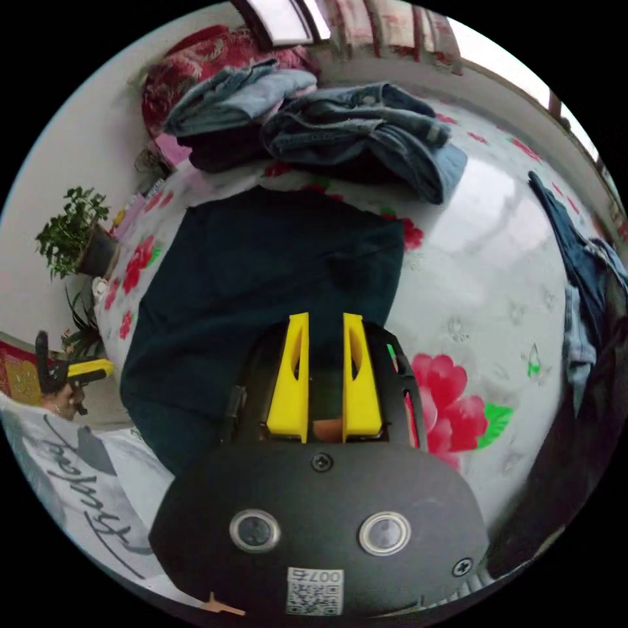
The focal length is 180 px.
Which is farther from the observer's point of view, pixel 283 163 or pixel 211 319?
pixel 283 163

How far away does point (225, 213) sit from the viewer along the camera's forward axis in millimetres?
390

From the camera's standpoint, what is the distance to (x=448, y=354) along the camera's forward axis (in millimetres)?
234

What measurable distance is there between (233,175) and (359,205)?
458mm

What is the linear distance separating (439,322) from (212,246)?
47.6 centimetres

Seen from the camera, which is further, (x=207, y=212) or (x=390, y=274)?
(x=207, y=212)

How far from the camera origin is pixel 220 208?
0.400 meters

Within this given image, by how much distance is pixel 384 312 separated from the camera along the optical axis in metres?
0.257

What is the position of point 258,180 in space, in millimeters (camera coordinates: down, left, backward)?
(-401, 163, -422)

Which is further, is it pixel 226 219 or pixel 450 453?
pixel 226 219

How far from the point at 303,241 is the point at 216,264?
0.631ft

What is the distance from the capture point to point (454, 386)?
0.723 feet

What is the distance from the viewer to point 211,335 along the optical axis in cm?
29.7

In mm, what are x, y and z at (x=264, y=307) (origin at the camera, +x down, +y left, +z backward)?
(-22, 85, -298)

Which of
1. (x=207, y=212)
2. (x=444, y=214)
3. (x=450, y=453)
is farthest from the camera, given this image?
(x=207, y=212)

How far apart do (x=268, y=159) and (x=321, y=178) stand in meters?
0.250

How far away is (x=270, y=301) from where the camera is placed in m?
0.299

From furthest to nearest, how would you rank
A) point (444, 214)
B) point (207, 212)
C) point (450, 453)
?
point (207, 212) → point (444, 214) → point (450, 453)

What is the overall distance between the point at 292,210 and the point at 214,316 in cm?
26.7

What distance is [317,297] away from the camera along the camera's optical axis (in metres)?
0.284

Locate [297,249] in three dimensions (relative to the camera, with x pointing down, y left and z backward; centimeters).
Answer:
(-12.8, 3.3, -31.7)

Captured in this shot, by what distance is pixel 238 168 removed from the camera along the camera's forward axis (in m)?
0.474

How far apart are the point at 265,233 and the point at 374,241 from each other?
0.705ft
